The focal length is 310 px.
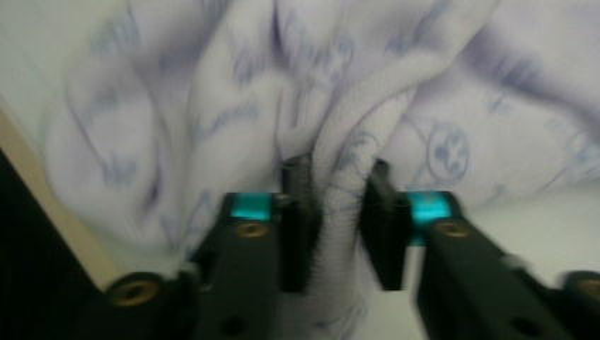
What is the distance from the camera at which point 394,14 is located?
4.89 inches

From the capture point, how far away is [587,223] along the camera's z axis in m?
0.125

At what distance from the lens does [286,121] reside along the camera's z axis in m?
0.129

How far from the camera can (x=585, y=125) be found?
0.138 metres

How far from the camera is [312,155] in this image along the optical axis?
0.419 ft

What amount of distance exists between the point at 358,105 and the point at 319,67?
0.030 m

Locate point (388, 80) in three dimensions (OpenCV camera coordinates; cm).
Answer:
(3.2, -3.3, 11.2)

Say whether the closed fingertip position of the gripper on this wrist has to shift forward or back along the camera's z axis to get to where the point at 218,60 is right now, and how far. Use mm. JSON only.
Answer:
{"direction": "forward", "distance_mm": 19}

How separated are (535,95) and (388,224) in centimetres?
12.2

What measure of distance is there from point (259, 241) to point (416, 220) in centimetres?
3.9

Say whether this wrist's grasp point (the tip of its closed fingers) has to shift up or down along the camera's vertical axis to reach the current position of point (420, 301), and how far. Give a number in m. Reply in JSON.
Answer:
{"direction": "down", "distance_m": 0.025}

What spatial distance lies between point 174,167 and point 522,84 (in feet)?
0.564

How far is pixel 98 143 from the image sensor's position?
14.7cm

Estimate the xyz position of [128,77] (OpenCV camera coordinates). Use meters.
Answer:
(-0.086, -0.046, 0.154)

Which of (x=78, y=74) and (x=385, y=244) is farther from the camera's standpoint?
(x=78, y=74)

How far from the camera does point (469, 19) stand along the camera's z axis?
0.123 meters

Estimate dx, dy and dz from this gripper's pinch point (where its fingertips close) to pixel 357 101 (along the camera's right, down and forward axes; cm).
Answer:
(1.2, -3.1, -0.3)

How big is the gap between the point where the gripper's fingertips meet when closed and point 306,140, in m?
0.025

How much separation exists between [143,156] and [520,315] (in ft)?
0.487

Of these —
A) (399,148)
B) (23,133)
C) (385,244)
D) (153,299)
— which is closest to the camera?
(153,299)

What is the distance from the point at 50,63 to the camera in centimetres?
19.3

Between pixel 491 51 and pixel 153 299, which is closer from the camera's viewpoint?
pixel 153 299

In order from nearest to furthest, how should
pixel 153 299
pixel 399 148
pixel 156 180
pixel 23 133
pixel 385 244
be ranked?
pixel 153 299
pixel 385 244
pixel 399 148
pixel 156 180
pixel 23 133

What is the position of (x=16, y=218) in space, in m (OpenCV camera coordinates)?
(-0.150, 0.026, 0.162)

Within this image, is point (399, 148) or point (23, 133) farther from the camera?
point (23, 133)

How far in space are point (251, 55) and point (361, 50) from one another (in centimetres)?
4.7

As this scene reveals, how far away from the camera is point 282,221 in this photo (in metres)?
0.080
